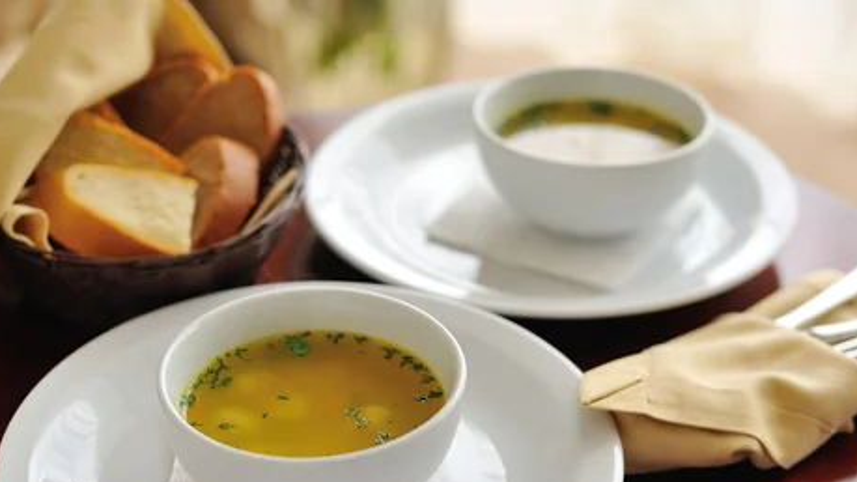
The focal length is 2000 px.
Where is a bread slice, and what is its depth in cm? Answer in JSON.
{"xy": [118, 210], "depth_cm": 91.4}
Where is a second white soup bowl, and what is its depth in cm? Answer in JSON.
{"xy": [310, 475], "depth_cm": 74.3}
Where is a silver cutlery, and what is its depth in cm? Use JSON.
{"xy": [841, 292], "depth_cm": 92.8}
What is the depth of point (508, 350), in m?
0.880
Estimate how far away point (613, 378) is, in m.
0.843
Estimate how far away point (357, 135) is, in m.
1.083
